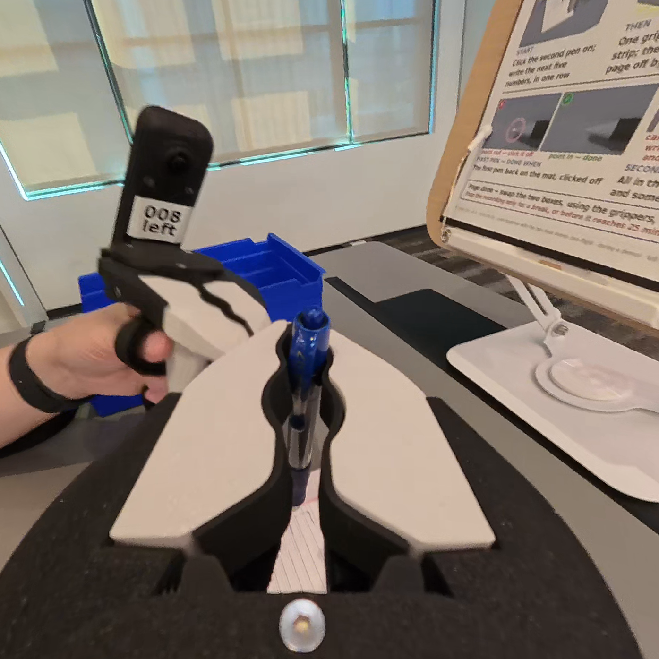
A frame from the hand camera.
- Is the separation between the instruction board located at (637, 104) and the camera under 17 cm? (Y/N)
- N
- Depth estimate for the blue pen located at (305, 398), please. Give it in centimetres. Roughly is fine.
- about 12 cm
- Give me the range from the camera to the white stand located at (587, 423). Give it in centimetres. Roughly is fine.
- about 33 cm
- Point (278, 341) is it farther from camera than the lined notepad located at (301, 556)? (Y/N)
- N
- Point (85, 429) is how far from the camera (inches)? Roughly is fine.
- about 15 in
